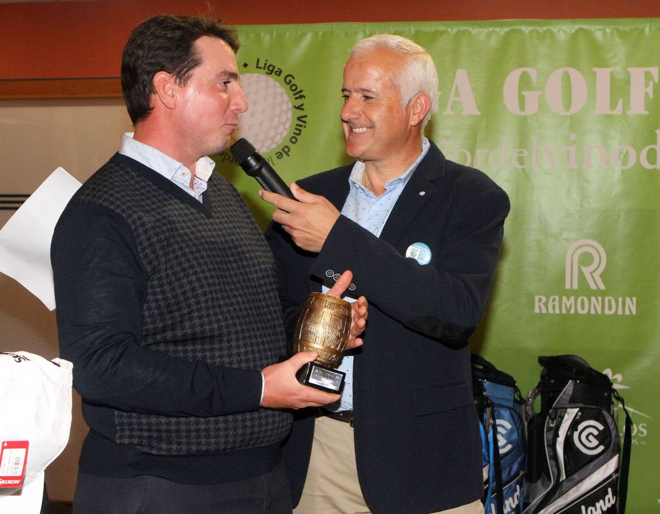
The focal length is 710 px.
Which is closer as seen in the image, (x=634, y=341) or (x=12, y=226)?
(x=12, y=226)

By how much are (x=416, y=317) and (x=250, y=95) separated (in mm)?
2208

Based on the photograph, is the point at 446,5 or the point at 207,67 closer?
the point at 207,67

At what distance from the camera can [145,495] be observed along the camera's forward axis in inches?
56.6

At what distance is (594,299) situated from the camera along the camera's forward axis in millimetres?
3426

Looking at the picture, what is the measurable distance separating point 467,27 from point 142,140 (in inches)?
89.8

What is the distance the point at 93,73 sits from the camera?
15.4ft

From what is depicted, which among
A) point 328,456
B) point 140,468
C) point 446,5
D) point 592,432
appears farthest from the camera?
point 446,5

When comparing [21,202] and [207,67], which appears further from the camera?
[21,202]

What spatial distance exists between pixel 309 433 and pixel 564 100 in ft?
7.45

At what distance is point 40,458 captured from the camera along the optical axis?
1.03m

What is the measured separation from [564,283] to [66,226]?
8.70 feet

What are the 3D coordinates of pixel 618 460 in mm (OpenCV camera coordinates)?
(1317, 929, 3248)

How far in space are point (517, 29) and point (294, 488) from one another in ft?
8.21

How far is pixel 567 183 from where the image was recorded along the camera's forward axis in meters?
3.44

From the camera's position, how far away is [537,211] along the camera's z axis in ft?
11.4

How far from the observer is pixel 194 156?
1.66m

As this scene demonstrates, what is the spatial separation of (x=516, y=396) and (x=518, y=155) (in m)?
1.18

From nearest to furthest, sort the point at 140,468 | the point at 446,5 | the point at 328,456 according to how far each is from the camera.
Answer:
the point at 140,468, the point at 328,456, the point at 446,5

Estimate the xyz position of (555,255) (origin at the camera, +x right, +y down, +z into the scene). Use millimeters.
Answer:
(1100, -10, 3471)

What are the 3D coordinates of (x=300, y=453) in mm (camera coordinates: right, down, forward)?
(-78, 524, 1901)

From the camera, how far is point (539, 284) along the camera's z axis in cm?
348

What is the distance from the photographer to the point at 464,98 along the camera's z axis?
3.47 m
